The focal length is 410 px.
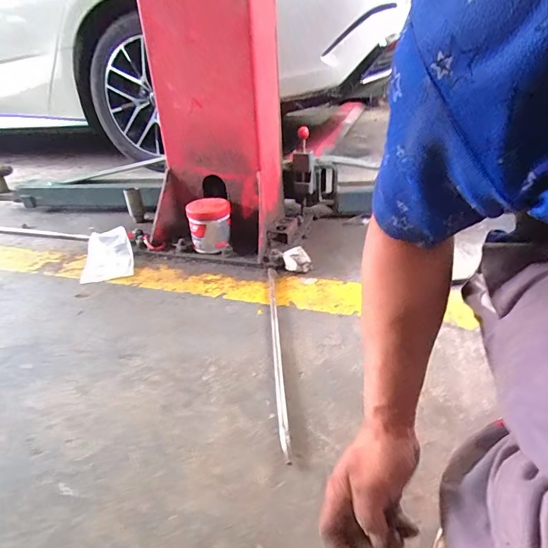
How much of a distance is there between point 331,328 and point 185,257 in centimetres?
46.0

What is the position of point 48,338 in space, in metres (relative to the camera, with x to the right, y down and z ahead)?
(-0.448, 0.128, 0.810)

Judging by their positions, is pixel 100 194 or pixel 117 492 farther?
pixel 100 194

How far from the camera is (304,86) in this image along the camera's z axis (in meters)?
1.580

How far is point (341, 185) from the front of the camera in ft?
4.084

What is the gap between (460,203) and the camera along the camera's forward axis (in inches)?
10.92

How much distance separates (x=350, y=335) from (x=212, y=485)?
14.61 inches

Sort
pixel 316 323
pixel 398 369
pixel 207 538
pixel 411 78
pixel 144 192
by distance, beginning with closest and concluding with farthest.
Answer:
1. pixel 411 78
2. pixel 398 369
3. pixel 207 538
4. pixel 316 323
5. pixel 144 192

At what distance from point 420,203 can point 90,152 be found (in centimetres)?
193.1

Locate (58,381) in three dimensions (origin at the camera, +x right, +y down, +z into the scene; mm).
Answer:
(-371, 185, 700)

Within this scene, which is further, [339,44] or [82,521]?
[339,44]

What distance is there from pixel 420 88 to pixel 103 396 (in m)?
0.652

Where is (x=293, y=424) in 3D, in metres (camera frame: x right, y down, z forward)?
(0.029, 0.221, 0.599)

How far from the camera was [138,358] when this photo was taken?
2.452 feet

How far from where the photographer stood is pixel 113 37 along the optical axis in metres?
1.467

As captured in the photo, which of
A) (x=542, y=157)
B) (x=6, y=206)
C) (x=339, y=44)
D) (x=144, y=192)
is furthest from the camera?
(x=339, y=44)

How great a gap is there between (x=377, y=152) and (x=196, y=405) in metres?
1.653

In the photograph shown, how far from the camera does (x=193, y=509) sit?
49.7 cm

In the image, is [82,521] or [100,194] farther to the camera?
[100,194]

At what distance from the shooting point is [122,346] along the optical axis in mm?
777

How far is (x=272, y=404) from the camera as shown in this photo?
0.639 metres

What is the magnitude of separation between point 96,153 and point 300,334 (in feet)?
5.101

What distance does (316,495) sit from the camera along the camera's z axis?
0.502 metres
